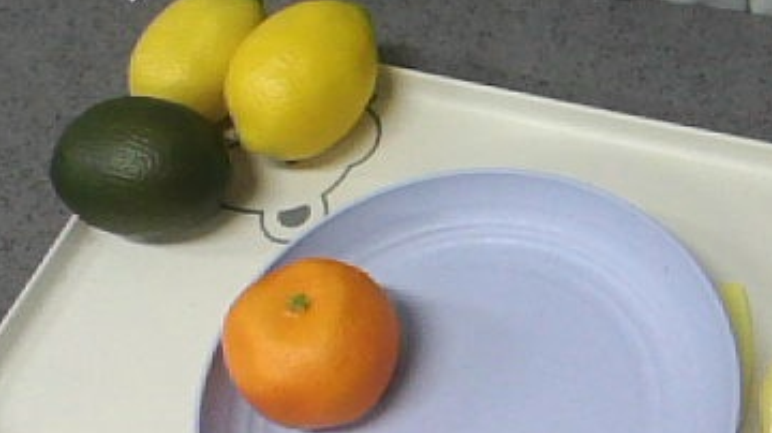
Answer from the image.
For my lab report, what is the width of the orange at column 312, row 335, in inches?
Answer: 2.7 in
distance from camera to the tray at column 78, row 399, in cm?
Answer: 49.1 cm
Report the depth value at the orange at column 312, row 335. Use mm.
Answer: 411 mm
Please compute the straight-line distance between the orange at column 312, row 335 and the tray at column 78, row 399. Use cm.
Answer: 14.5 cm
